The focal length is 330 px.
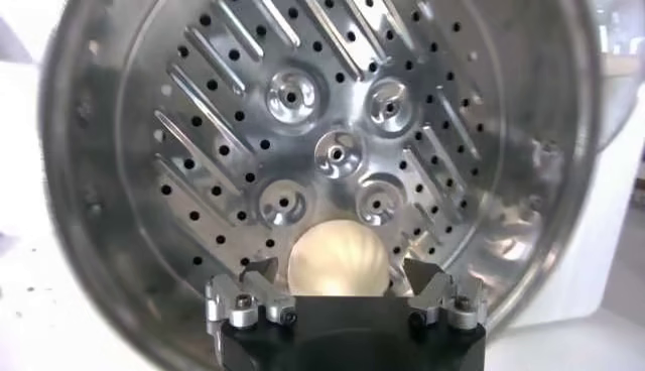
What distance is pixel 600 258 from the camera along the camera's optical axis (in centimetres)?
56.6

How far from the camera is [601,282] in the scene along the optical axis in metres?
0.58

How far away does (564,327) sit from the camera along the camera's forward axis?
529mm

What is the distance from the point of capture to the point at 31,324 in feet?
1.17

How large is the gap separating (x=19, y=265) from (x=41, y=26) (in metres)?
0.24

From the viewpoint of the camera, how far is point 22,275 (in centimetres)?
34.2

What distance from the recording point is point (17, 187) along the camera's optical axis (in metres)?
0.31

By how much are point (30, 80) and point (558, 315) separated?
2.598ft

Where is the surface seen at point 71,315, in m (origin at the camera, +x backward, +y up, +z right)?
(-0.364, -0.143, -0.284)

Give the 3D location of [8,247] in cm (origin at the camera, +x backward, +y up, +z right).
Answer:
(-33.3, -6.1, -32.2)

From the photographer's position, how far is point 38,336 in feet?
1.19

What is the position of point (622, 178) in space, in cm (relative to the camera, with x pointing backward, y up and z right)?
(-52.9, 1.3, 47.9)

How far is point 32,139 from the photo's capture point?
0.31m

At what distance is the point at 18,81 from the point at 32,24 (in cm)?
5.2

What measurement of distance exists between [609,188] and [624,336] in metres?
0.23

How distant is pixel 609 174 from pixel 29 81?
2.490 feet

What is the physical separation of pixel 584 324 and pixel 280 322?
0.61 m

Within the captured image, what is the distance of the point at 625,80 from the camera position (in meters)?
0.47
